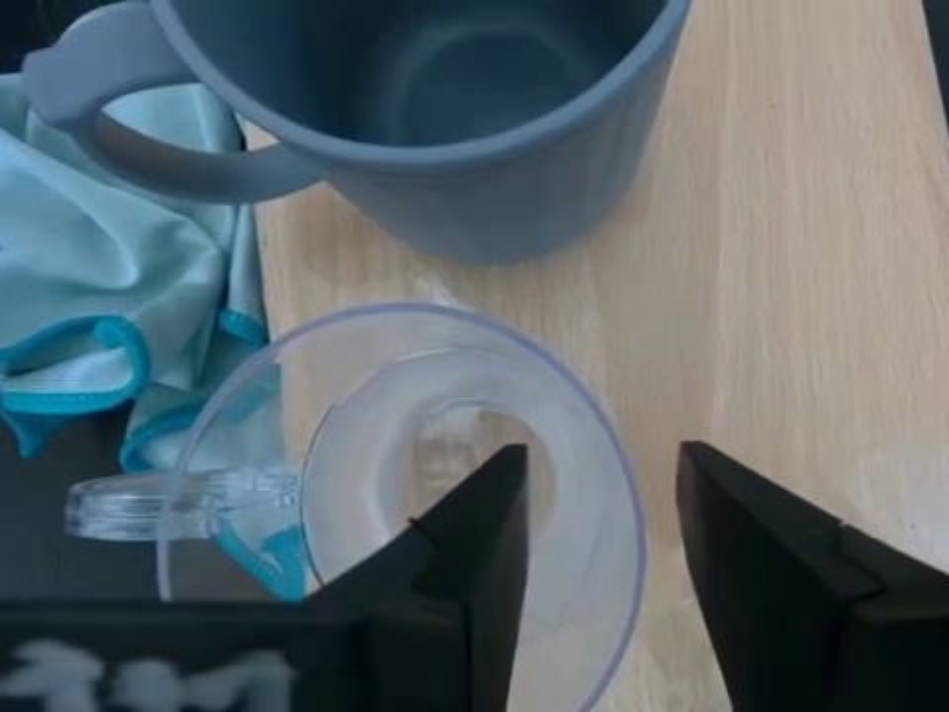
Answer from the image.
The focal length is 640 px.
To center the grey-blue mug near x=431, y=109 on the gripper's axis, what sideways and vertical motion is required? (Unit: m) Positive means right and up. (-0.041, 0.058)
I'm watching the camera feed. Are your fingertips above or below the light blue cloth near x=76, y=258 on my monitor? below
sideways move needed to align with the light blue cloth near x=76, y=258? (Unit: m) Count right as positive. -0.157
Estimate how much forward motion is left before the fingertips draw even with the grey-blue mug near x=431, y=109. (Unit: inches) 3.8
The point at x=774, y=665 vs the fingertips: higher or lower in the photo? lower
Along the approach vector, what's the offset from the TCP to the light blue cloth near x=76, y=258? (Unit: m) 0.102
